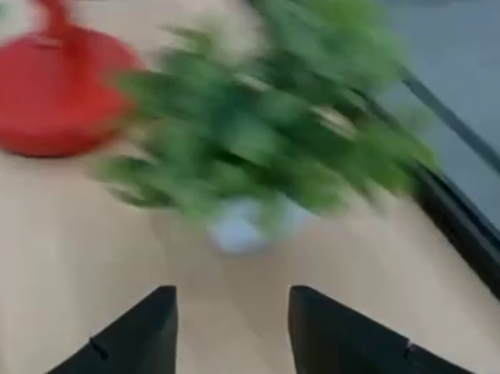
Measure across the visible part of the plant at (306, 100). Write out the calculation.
Real span ≈ 12.3 cm
Endpoints: (139, 148), (399, 74)
Apparent span = sqrt((399 - 139)^2 + (148 - 74)^2) = 270 px
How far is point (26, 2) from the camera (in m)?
0.488
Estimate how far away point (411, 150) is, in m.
0.204
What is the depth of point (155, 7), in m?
0.483
